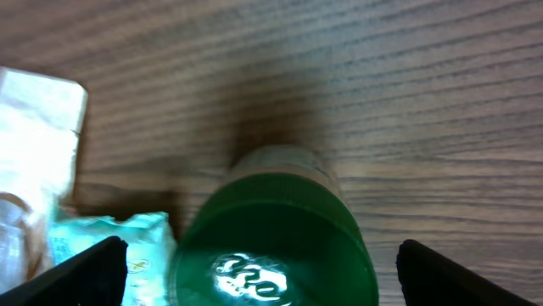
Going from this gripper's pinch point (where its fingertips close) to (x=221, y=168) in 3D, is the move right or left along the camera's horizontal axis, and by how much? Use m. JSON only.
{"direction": "left", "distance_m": 0.028}

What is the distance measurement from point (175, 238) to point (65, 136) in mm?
89

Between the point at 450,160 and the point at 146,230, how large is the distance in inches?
6.66

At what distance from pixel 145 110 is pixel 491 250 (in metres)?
0.221

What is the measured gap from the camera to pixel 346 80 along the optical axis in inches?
5.86

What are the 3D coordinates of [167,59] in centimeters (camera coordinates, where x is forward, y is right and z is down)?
(15.5, -5.7, -5.2)

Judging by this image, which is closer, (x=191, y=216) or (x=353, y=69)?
(x=353, y=69)

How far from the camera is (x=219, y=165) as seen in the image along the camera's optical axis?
0.165 meters

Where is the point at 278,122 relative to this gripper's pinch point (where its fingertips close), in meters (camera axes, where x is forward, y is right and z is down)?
(0.062, 0.006, -0.051)

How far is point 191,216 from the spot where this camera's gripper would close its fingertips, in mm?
93

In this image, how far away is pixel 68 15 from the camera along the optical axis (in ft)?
0.506

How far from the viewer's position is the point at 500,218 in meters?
0.157

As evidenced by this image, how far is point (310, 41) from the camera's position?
0.146 m

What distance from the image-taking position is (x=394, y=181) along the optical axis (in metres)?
0.158

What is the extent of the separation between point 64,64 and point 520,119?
258mm

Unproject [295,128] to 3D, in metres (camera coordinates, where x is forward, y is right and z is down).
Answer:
(0.157, 0.015, -0.013)

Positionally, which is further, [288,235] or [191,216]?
[191,216]

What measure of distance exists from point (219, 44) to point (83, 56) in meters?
0.081

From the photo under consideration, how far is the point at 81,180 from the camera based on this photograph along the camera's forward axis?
0.175 metres

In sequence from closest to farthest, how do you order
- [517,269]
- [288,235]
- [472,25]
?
1. [288,235]
2. [472,25]
3. [517,269]

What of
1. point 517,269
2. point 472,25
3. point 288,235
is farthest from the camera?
point 517,269

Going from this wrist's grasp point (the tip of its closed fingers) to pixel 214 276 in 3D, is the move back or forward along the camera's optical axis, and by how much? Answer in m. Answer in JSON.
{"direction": "back", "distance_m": 0.018}

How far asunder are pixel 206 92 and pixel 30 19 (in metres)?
0.110

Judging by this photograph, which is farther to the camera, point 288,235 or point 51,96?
point 51,96

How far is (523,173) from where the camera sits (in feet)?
0.496

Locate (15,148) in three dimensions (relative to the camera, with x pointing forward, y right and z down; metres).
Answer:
(0.152, -0.141, -0.002)

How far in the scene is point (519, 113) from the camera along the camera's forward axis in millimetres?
145
